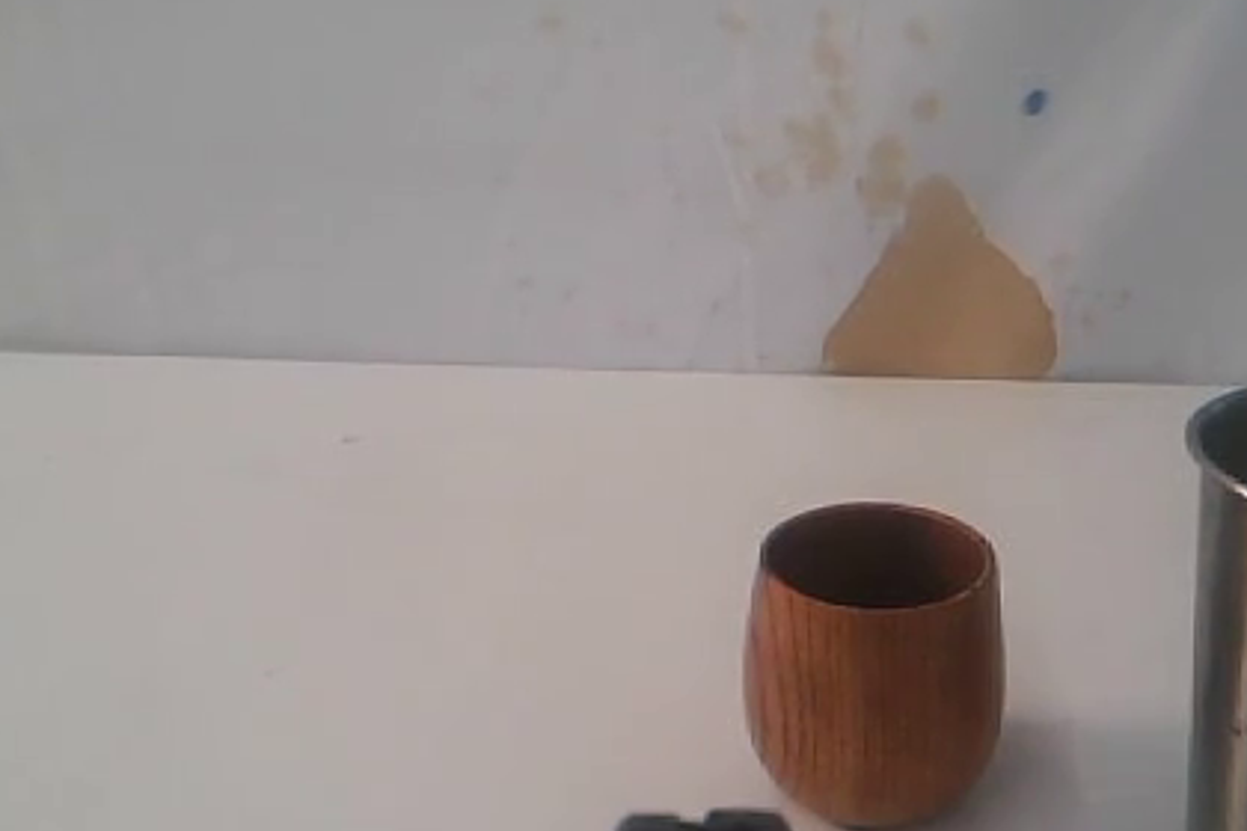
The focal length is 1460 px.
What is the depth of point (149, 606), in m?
0.536
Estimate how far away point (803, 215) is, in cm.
67.2
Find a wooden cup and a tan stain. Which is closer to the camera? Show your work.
Wooden cup: pixel (874, 630), depth ≈ 39.2 cm
Tan stain: pixel (948, 304), depth ≈ 68.3 cm
Compare the depths: 39.2 < 68.3
Closer: wooden cup
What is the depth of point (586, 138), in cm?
66.9
